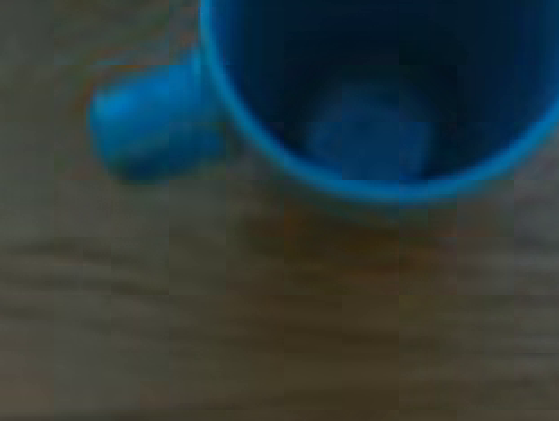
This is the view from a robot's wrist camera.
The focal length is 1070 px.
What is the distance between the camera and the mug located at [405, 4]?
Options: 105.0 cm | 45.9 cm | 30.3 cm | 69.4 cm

30.3 cm

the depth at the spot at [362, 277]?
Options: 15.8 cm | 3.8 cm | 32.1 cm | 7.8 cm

32.1 cm

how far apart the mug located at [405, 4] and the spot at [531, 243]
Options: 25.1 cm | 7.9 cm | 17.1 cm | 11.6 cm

7.9 cm

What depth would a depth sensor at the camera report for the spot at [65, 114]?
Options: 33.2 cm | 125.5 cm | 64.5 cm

33.2 cm

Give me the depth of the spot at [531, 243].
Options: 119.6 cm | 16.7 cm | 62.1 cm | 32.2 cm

32.2 cm

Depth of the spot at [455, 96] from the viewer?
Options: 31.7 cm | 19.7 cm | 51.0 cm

31.7 cm

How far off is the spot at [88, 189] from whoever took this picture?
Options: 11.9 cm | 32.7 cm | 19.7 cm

32.7 cm

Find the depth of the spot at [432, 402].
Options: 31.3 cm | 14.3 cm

31.3 cm

